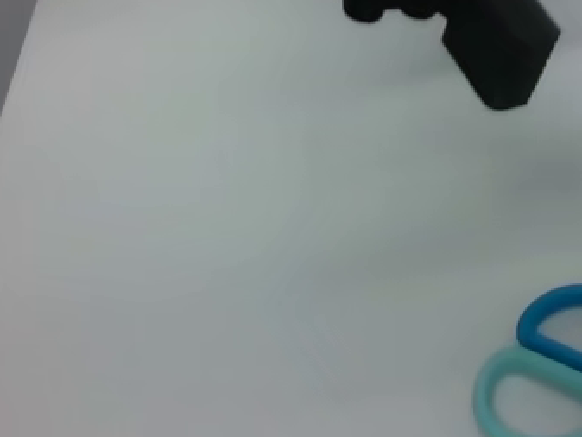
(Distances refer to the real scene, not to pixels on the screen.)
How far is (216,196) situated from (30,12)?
1.477ft

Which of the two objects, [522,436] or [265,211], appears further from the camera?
[265,211]

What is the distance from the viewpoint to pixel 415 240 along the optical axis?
296 millimetres

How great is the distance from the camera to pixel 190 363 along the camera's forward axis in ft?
0.940

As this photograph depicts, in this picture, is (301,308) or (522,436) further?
(301,308)

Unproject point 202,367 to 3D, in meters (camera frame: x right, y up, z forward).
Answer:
(-0.023, -0.040, 0.285)

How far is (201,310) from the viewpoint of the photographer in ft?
0.984

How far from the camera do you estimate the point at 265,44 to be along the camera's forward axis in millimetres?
388

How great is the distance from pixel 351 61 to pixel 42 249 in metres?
0.122

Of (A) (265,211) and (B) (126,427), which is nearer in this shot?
(B) (126,427)

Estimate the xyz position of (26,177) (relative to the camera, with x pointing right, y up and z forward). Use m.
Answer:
(-0.090, 0.014, 0.367)

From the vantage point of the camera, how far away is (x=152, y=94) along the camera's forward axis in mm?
383

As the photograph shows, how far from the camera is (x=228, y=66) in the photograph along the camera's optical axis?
1.258 ft

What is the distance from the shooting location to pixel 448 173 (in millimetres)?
313

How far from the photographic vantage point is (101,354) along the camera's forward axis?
0.976 feet

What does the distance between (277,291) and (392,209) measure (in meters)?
0.042

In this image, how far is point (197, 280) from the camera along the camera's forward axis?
30.8 cm

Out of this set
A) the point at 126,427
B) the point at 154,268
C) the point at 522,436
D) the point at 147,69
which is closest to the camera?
the point at 522,436

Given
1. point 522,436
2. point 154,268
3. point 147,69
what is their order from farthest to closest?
point 147,69, point 154,268, point 522,436

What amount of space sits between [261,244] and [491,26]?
123 millimetres

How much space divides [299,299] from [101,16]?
0.630 ft

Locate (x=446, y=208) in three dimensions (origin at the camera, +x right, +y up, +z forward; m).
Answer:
(0.045, 0.003, 0.303)

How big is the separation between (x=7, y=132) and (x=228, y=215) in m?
0.109
